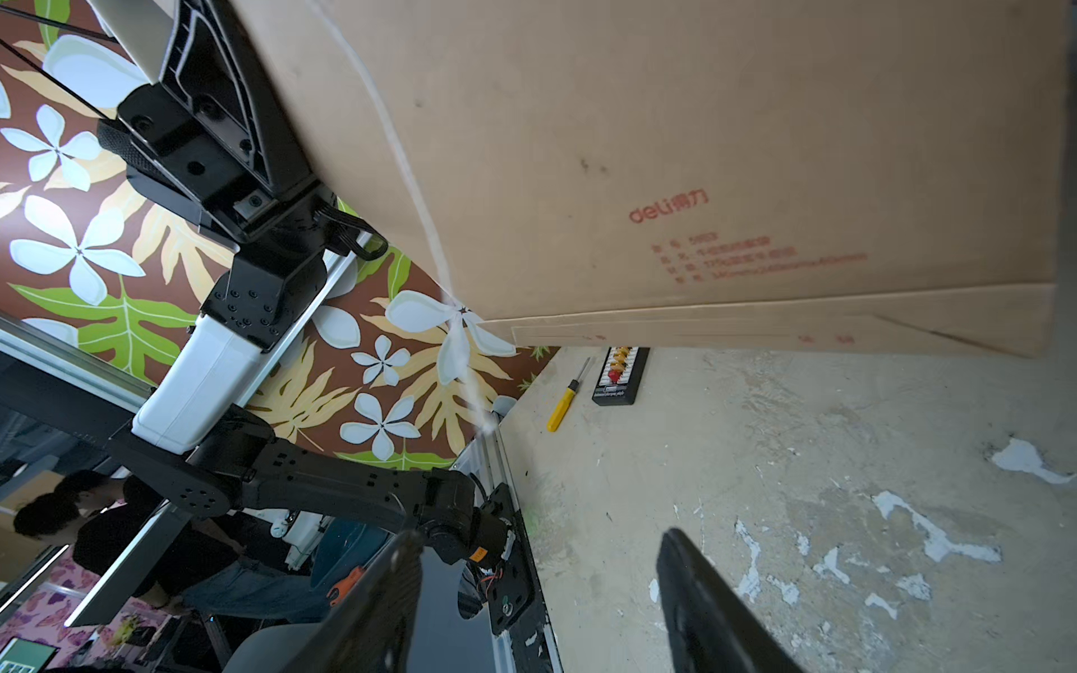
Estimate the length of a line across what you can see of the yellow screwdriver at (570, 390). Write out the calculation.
Physical size ≈ 13.7 cm
Opposite edges: (549, 431), (589, 356)
Apparent size = √((589 - 549)² + (431 - 356)²) = 85 px
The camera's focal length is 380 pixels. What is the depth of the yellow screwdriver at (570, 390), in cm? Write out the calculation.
Distance = focal length · physical size / apparent size = 380 · 13.7 / 85 = 61.2 cm
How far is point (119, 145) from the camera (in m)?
0.225
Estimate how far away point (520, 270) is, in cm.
18.3
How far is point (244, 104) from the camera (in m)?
0.161
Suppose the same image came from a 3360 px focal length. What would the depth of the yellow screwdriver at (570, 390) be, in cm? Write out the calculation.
Distance = focal length · physical size / apparent size = 3360 · 13.7 / 85 = 541.6 cm
